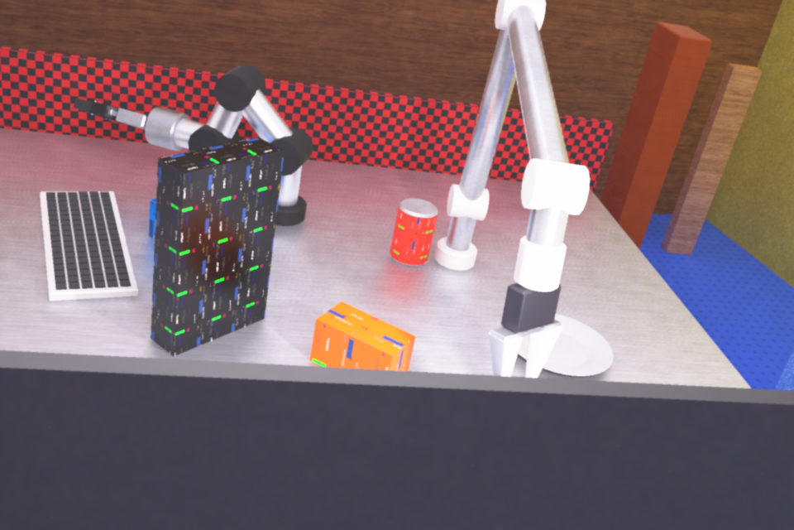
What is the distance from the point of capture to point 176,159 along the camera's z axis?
112.8cm

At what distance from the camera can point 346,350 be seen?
1.237 m

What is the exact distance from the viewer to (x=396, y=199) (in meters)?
1.852

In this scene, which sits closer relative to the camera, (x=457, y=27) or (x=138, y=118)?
(x=138, y=118)

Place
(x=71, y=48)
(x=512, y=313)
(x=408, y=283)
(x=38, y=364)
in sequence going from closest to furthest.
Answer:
(x=38, y=364)
(x=512, y=313)
(x=408, y=283)
(x=71, y=48)

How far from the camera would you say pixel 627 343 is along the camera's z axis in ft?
4.882

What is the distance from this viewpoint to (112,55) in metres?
3.280

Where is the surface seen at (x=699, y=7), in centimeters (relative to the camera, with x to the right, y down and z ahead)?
(140.9, -120.1, 395.3)

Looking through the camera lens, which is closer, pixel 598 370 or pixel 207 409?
pixel 207 409

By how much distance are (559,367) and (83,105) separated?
40.95 inches

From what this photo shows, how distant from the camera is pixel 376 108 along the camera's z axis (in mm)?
1920

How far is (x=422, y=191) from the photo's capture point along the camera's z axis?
191.2 centimetres

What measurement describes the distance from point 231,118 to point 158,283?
483mm

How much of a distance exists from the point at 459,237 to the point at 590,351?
331mm

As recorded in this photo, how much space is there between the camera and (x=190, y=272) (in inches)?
46.52

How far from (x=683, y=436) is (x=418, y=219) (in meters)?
0.875

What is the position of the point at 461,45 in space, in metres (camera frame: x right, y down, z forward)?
(0.279, -0.956, 3.692)

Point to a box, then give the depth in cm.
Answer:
(359, 341), 121.8 cm
